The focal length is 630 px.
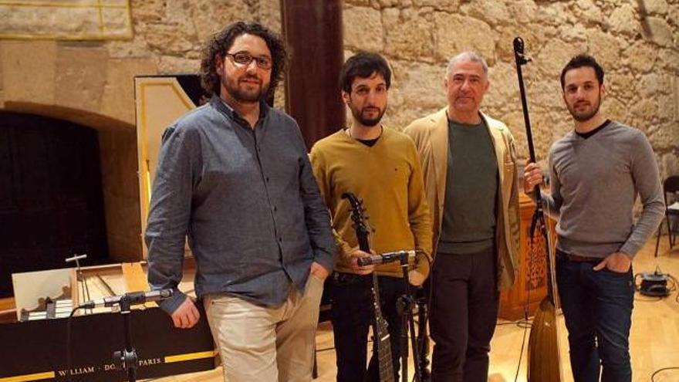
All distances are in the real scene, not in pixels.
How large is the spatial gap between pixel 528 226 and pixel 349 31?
1.72m

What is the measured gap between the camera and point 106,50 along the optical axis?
3.24 meters

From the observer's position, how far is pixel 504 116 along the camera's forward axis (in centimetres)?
486

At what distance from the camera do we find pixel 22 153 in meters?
3.50

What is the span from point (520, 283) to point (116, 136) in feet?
8.67

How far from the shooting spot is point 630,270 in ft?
7.68

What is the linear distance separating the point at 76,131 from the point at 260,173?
91.4 inches

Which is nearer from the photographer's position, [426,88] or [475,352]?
[475,352]

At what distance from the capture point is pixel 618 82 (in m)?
5.82

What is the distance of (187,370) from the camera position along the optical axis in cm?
227

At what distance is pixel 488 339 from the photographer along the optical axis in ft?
8.15

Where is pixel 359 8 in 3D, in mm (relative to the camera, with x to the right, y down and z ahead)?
(135, -1204, 4125)

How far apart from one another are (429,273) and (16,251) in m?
2.49

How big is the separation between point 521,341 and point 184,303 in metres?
2.48

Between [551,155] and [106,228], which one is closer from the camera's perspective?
[551,155]

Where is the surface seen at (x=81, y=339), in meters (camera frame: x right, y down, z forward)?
(-0.89, 0.51, 2.15)

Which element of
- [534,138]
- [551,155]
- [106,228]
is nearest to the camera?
[551,155]

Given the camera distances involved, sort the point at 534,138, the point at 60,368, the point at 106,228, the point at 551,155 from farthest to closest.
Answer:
the point at 534,138, the point at 106,228, the point at 551,155, the point at 60,368

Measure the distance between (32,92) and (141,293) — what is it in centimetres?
189

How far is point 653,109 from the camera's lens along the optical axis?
6.23 meters

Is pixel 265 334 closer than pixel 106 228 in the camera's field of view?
Yes

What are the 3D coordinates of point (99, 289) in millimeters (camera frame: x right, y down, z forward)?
(-978, 402, 2551)

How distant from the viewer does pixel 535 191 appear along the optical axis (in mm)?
2494
